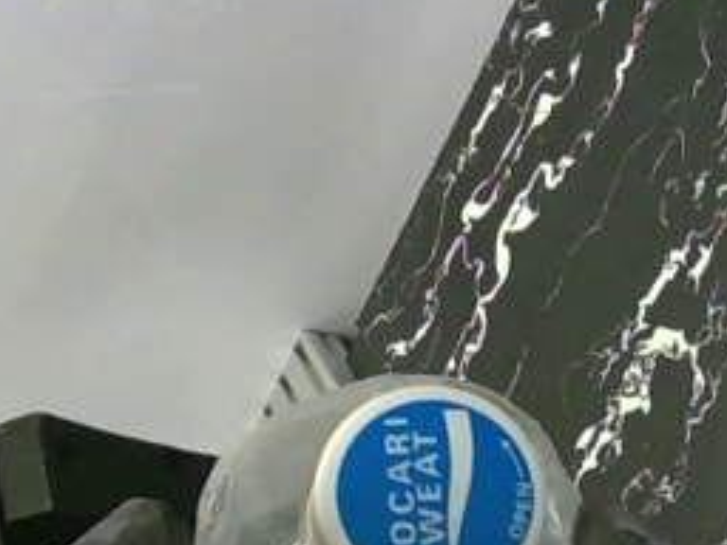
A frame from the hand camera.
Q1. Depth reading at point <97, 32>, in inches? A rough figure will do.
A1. 26 inches

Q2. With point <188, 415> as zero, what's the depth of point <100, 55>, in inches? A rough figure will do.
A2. -7 inches

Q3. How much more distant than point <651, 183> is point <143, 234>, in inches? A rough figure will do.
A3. 7 inches

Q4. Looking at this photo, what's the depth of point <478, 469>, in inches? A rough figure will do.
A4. 5 inches

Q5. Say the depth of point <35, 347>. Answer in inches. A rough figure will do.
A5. 29 inches

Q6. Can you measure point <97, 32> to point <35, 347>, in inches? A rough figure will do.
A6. 9 inches

